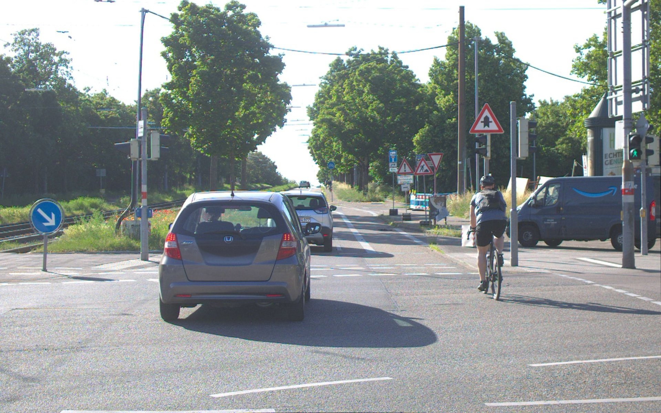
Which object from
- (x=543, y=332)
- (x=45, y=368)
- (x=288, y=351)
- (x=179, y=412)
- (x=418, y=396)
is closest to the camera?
(x=179, y=412)

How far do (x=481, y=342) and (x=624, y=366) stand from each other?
191 cm

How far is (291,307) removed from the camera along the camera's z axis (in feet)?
43.1

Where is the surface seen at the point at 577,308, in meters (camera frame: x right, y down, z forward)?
(3.16, 1.33, 14.94)

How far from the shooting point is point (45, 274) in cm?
2018

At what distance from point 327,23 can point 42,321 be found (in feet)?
124

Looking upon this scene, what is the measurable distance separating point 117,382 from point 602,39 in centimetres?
6153

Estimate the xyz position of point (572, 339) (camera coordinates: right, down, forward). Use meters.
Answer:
(2.40, 1.34, 11.58)

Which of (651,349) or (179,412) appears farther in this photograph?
(651,349)

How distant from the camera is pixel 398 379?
9103 mm

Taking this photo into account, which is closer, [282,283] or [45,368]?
[45,368]

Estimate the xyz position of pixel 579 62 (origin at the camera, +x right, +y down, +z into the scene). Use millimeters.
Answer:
(14320, -7938, 67151)

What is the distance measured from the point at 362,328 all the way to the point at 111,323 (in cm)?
279

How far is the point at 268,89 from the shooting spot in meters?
49.1

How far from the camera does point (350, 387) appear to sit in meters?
8.77

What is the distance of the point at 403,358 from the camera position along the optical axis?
10297 millimetres

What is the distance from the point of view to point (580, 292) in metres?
17.2

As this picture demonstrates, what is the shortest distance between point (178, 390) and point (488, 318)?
583 centimetres

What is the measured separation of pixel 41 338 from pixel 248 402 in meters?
4.14

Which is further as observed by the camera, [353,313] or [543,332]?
[353,313]

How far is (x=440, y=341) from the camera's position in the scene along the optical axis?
11458 millimetres

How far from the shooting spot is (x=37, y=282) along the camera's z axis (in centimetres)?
1844

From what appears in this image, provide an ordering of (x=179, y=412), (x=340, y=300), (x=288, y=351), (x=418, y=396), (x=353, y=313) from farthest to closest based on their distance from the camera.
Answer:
(x=340, y=300)
(x=353, y=313)
(x=288, y=351)
(x=418, y=396)
(x=179, y=412)
